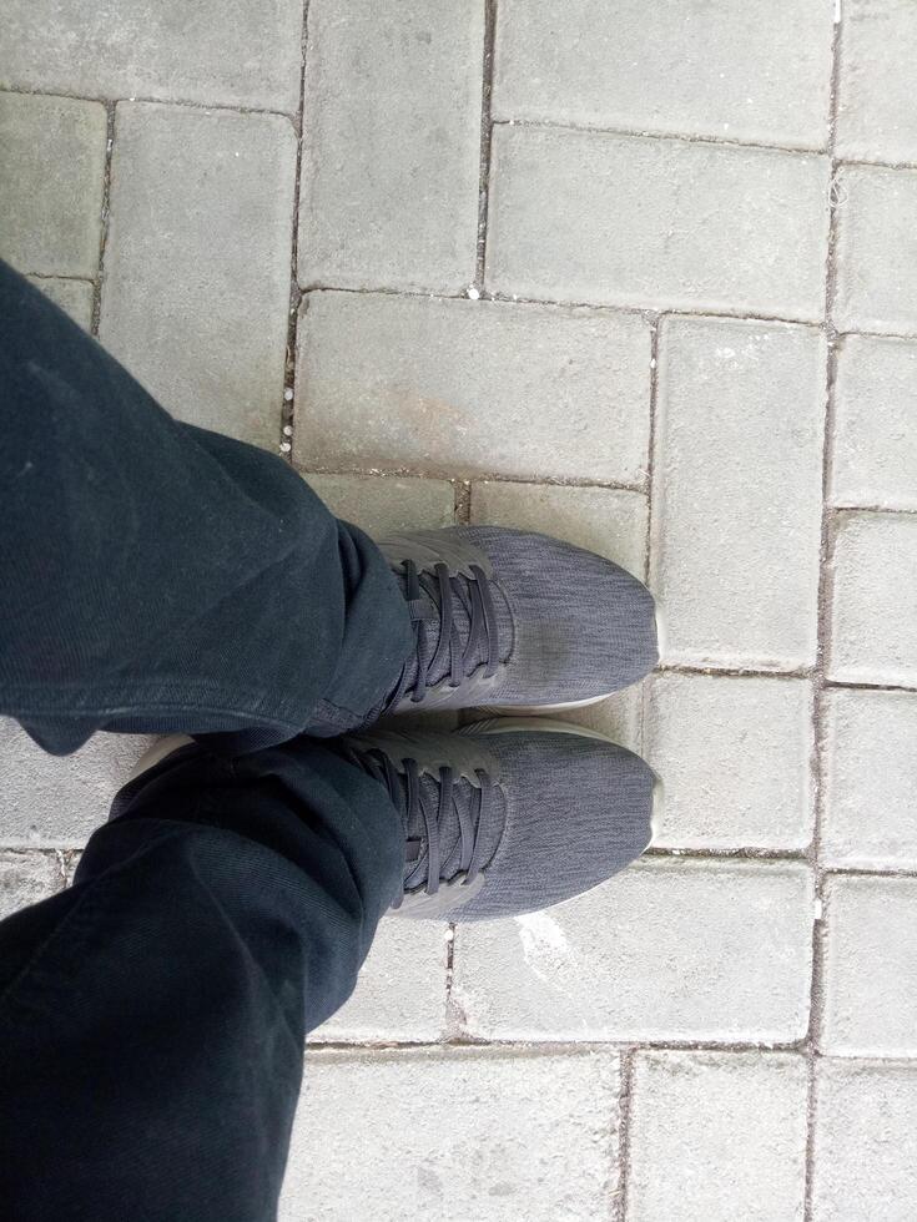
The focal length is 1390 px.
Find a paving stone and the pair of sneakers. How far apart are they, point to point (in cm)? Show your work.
Paving stone: pixel (649, 959), depth ≈ 77.8 cm
Pair of sneakers: pixel (512, 762), depth ≈ 76.2 cm
Difference in the image plane ≈ 13.6 cm
Depth difference = 77.8 - 76.2 = 1.6 cm
Distance = √(difference in the image plane² + depth difference²) = √(13.6² + 1.6²) = 13.7 cm
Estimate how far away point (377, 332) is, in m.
0.774
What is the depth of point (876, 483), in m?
0.787
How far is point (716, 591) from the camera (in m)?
0.783
